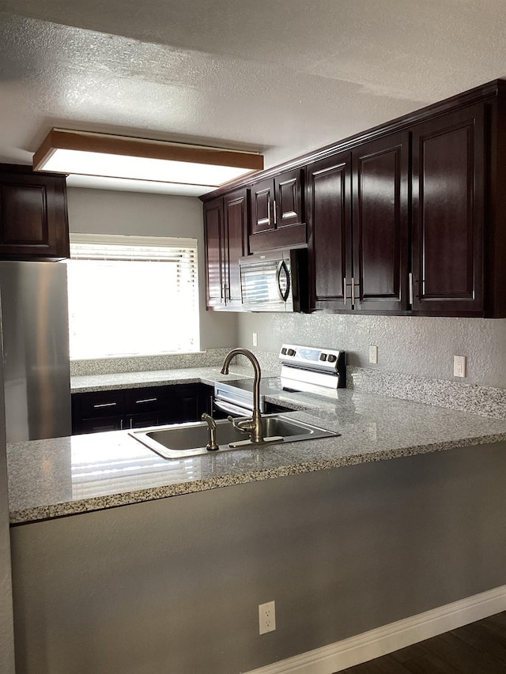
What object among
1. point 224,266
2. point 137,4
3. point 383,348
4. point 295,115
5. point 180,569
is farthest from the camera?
point 224,266

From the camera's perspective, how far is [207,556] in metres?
2.10

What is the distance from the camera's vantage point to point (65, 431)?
3.71 metres

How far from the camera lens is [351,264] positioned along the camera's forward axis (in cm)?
312

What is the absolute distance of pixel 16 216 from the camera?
3668 mm

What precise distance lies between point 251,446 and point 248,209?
213 centimetres

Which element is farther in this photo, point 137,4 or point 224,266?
point 224,266

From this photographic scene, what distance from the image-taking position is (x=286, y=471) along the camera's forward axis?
207 centimetres

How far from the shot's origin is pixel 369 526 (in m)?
2.41

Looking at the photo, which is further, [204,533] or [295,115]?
[295,115]

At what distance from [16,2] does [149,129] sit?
124cm

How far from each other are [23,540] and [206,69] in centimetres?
167

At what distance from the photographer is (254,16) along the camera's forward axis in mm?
1680

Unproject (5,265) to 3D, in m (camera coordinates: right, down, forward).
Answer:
(-1.45, -0.42, 3.49)

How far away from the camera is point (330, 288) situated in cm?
329

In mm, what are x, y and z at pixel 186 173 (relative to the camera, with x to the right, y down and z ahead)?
(-362, -886, 3225)

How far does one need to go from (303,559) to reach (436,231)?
148cm

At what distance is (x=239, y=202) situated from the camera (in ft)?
13.7

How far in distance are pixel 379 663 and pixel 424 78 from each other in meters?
2.28

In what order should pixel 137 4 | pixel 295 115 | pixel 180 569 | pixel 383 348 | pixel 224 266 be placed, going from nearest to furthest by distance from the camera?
pixel 137 4, pixel 180 569, pixel 295 115, pixel 383 348, pixel 224 266

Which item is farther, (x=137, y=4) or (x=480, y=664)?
(x=480, y=664)

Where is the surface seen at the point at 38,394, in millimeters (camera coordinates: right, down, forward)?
(-1308, 352, 3629)

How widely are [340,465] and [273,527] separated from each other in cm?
34
